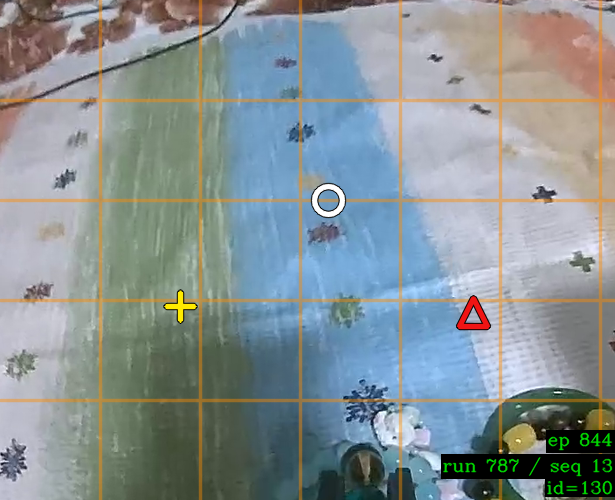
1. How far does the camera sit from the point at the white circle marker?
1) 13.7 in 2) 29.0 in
1
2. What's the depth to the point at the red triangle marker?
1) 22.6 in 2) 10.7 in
2
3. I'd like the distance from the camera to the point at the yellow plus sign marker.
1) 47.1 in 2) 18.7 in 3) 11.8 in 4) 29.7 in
3
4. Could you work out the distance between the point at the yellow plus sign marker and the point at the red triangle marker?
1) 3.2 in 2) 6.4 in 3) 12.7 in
2
